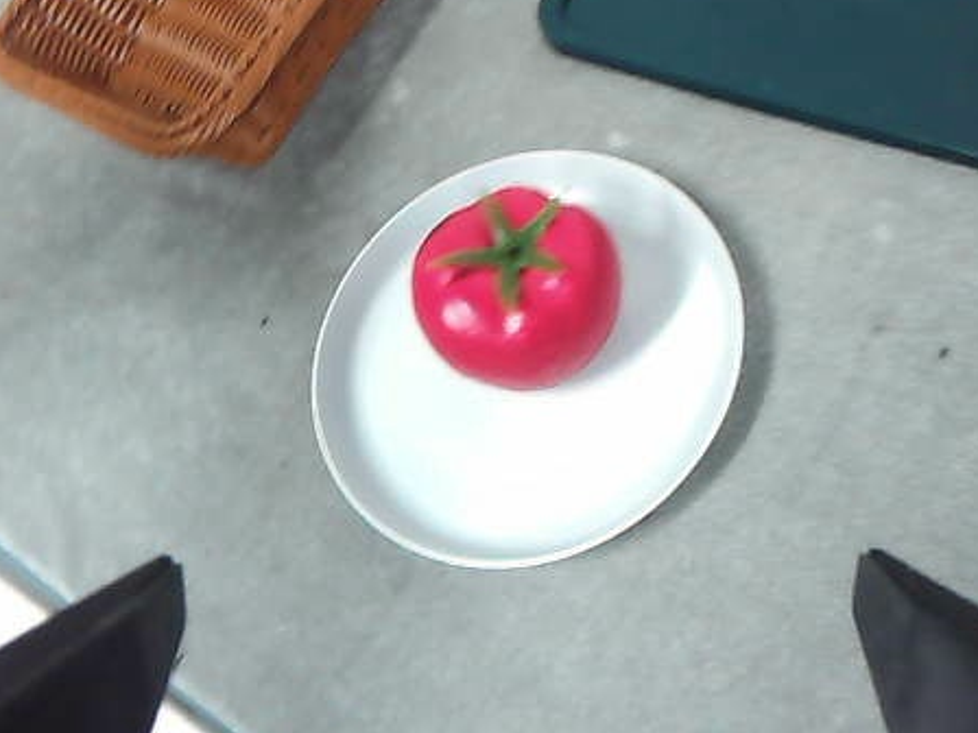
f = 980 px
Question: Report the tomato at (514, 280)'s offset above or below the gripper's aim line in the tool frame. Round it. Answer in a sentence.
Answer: It's 3 cm down.

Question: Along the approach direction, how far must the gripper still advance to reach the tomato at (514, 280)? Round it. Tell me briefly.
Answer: 24 cm along the approach axis.

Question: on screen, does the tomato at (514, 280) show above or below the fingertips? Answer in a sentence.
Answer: In the frame, the tomato at (514, 280) is above the fingertips.

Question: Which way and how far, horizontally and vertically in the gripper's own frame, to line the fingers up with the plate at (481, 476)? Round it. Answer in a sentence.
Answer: Shift 2 cm left and 12 cm down.

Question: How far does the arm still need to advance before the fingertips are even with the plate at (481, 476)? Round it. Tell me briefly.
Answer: Roughly 25 cm ahead of the tips.

